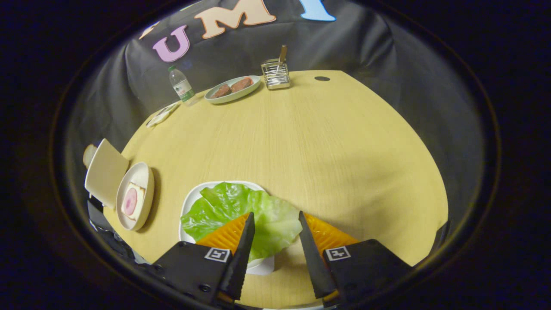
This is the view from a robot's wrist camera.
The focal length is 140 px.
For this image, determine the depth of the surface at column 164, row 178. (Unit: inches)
approx. 9.5 inches
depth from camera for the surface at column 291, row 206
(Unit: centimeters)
approx. 16.7 centimeters
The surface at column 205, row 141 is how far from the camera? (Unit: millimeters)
approx. 293 millimeters
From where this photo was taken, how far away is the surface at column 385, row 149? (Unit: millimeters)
approx. 207 millimeters
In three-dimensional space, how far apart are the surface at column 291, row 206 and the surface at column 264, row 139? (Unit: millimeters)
approx. 154 millimeters
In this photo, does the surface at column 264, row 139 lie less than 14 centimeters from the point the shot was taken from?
no
